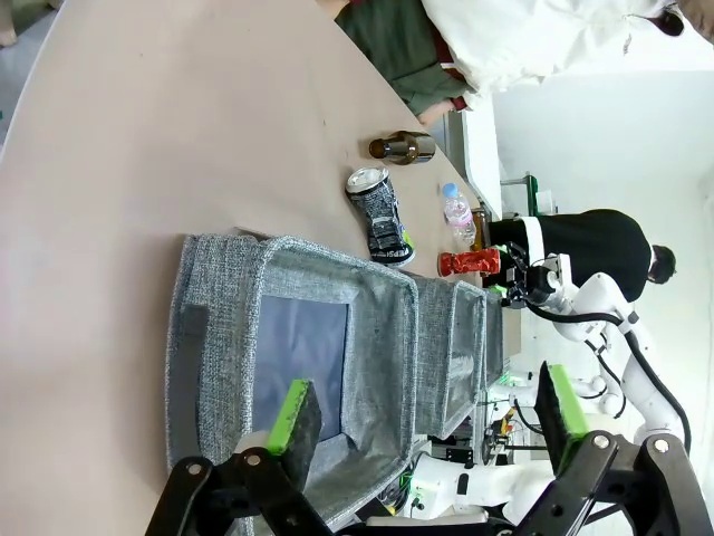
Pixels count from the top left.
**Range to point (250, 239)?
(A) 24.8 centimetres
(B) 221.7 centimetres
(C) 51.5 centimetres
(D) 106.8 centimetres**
(A)

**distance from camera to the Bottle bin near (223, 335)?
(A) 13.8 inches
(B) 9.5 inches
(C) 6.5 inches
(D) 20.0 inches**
(B)

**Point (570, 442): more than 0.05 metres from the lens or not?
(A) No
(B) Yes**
(B)

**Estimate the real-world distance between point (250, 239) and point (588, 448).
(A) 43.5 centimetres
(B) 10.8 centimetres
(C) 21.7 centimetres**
(C)

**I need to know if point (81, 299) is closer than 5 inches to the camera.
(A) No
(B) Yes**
(A)

